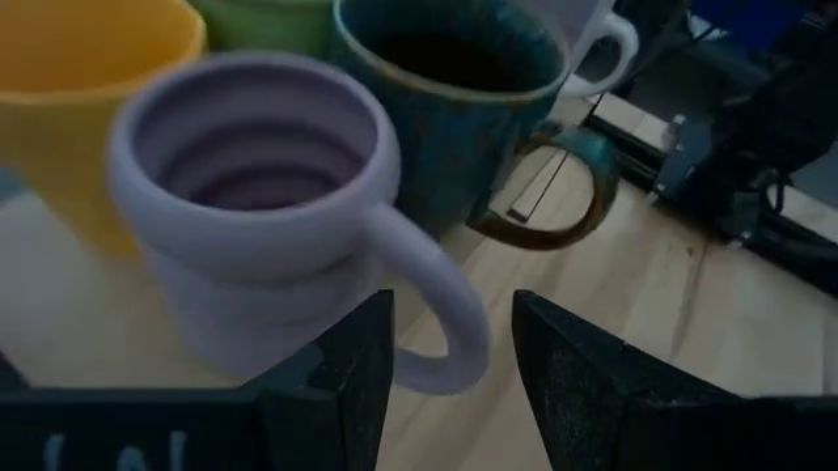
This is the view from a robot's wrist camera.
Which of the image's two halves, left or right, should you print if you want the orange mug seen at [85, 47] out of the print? right
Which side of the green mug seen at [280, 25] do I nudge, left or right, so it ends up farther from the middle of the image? right
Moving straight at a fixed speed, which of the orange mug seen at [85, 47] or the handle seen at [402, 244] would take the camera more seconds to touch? the orange mug
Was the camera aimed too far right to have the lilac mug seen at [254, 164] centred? yes
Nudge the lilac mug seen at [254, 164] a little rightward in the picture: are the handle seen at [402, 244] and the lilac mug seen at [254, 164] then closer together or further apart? closer together
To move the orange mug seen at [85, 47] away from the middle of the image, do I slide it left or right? left
